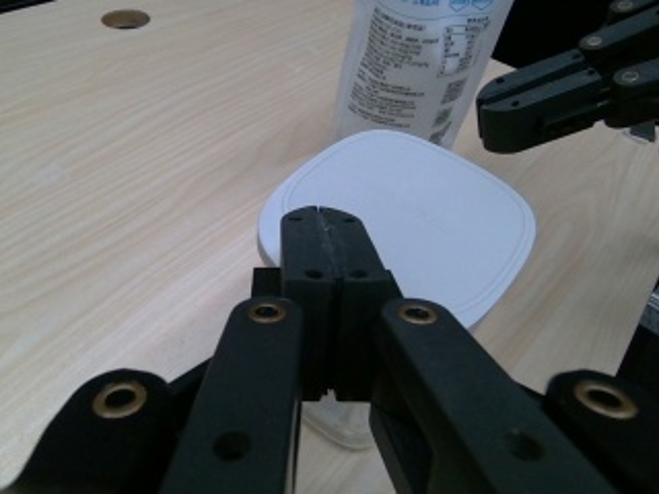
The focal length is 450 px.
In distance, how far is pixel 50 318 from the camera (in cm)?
22.3

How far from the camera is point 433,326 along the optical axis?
0.074 m

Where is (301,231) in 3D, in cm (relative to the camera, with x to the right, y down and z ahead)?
(-0.7, -0.4, 10.8)

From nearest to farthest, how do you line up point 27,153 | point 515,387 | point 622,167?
point 515,387 < point 27,153 < point 622,167

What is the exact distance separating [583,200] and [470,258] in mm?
273

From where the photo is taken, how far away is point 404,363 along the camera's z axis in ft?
0.220

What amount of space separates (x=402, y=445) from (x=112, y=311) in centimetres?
20.5

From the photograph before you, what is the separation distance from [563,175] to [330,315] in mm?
349

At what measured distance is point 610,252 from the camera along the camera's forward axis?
0.323 metres

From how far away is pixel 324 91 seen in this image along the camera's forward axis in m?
0.405

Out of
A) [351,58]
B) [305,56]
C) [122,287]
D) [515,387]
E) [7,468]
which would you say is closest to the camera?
[515,387]

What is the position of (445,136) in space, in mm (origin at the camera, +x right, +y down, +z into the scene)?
(79, -75, 314)

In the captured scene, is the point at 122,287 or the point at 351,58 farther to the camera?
the point at 351,58

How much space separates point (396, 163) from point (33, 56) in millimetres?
391

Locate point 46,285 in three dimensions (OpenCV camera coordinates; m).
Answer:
(-0.157, 0.021, 0.234)

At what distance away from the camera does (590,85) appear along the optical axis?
16.8 centimetres

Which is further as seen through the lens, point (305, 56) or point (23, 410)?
point (305, 56)

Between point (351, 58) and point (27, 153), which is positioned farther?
point (27, 153)

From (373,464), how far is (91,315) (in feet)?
0.528

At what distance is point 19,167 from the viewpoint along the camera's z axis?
0.949ft

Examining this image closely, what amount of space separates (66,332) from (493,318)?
0.236 m

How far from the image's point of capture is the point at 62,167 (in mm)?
295

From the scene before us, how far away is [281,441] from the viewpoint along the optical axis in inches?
1.97
